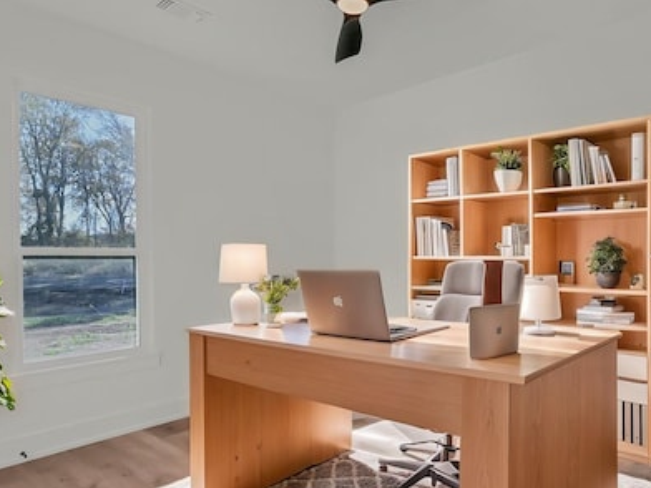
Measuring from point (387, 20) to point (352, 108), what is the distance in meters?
1.72

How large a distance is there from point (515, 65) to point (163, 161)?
8.46ft

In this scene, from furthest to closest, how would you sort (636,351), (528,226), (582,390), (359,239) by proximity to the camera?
1. (359,239)
2. (528,226)
3. (636,351)
4. (582,390)

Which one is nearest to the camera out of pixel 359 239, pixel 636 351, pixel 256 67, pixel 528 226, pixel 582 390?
pixel 582 390

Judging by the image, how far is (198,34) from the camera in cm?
342

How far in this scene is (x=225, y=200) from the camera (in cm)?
408

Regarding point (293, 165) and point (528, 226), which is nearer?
point (528, 226)

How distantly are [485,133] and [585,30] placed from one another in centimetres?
94

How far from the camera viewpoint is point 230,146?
4124 mm

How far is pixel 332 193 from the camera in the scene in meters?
4.92

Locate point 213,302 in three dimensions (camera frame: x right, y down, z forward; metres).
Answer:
(-0.83, 0.45, 4.00)

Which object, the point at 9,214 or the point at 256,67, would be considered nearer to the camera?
the point at 9,214

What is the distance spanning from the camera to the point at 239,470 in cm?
238

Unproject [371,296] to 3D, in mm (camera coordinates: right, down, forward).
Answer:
(172, 189, 1812)

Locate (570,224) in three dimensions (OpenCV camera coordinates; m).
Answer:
(1.63, -0.13, 3.17)

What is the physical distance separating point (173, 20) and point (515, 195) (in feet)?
7.83

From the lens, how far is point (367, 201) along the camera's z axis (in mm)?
4621

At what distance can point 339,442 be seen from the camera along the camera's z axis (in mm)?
2845

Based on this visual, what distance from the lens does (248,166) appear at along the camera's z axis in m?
4.24

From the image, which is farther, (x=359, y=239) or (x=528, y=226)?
(x=359, y=239)

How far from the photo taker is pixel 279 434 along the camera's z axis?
8.41 feet

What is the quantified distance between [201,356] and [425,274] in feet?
6.81

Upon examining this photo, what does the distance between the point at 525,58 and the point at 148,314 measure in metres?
3.17
